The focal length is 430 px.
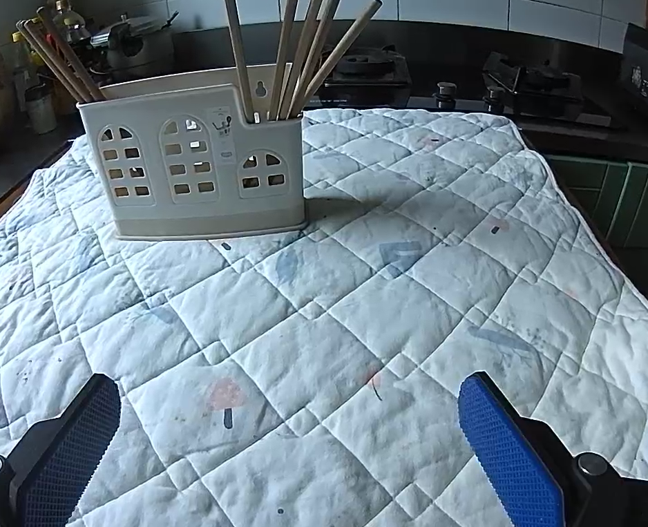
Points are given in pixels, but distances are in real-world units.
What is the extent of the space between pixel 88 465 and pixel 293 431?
163mm

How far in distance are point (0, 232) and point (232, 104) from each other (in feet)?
1.158

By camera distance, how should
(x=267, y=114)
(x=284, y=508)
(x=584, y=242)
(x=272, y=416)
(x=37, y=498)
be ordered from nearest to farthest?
(x=37, y=498)
(x=284, y=508)
(x=272, y=416)
(x=267, y=114)
(x=584, y=242)

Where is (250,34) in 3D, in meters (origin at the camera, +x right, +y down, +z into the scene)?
(-0.193, -0.637, 1.048)

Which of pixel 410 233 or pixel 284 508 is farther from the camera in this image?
pixel 410 233

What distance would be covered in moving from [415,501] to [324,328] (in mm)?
138

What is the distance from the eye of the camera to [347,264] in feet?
1.159

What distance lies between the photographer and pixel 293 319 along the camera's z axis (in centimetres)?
30.4

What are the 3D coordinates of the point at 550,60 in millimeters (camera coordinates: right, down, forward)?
(685, -590, 1026)

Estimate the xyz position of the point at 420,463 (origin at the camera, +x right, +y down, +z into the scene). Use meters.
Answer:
(0.055, 0.110, 0.213)

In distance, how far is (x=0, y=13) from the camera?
2.236 ft

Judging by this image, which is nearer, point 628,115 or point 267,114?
point 267,114

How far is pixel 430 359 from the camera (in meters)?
0.272

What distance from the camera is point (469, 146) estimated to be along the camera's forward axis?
0.540 metres

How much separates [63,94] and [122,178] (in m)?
0.657

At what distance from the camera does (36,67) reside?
0.775 metres

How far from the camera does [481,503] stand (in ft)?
0.624

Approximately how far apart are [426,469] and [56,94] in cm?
99.6

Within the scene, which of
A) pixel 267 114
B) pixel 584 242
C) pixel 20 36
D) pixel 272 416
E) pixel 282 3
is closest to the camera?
pixel 272 416

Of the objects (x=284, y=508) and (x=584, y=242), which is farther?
(x=584, y=242)

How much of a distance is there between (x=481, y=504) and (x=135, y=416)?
209mm

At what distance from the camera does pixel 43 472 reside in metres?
0.062

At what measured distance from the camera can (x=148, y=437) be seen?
0.222 metres
